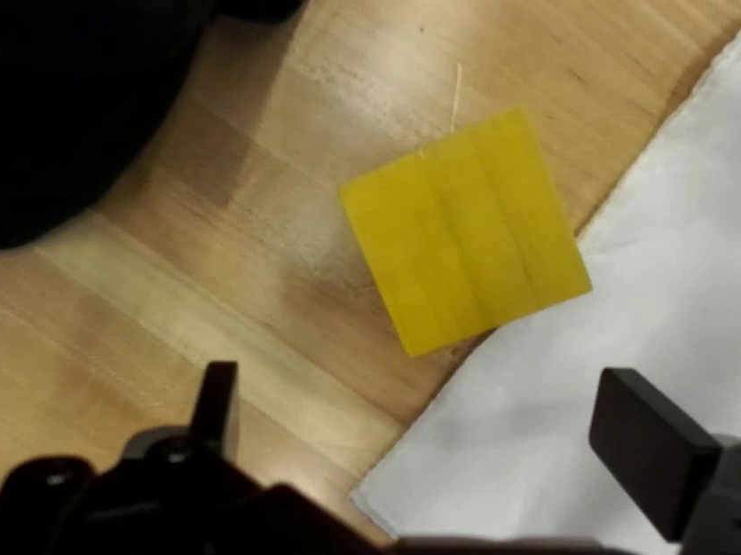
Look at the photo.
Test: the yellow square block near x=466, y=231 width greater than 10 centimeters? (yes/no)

No.

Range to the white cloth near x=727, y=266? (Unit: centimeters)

About 20.1 centimeters.

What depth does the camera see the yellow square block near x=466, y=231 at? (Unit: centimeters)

About 16.5 centimeters.

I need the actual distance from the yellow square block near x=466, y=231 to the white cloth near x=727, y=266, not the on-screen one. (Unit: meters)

About 0.097 meters.

